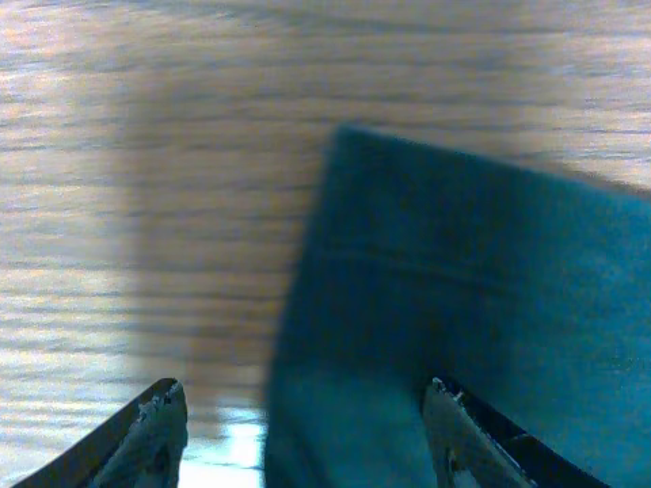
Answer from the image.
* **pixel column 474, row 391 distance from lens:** 10 cm
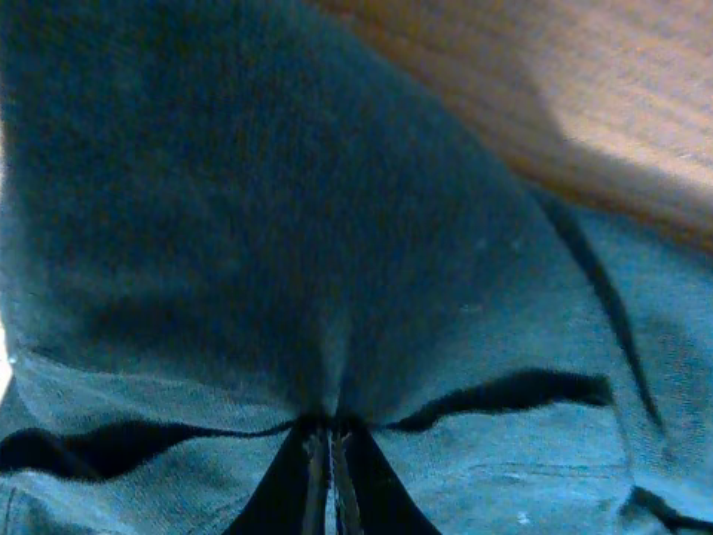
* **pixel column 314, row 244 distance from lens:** 9 cm
